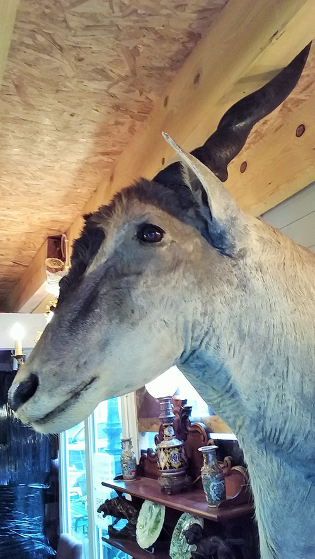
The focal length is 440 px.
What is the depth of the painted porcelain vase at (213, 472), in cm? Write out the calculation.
Opposite edges: (207, 445), (218, 507)
True span ≈ 17.8 cm
Span in the image = √((218 − 207)² + (507 − 445)²) = 63 px
Distance = focal length × true span / span in the image = 440 × 17.8 / 63 = 124.3 cm
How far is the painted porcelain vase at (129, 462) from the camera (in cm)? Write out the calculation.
Opposite edges: (128, 438), (128, 481)
True span ≈ 18.9 cm
Span in the image = 481 − 438 = 43 px
Distance = focal length × true span / span in the image = 440 × 18.9 / 43 = 193.4 cm
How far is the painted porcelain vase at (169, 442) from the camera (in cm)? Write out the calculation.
Opposite edges: (163, 397), (175, 474)
True span ≈ 27.1 cm
Span in the image = √((175 − 163)² + (474 − 397)²) = 78 px
Distance = focal length × true span / span in the image = 440 × 27.1 / 78 = 152.9 cm
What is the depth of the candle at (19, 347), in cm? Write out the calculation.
Opposite edges: (18, 339), (18, 355)
True span ≈ 7.9 cm
Span in the image = 355 − 339 = 16 px
Distance = focal length × true span / span in the image = 440 × 7.9 / 16 = 217.2 cm
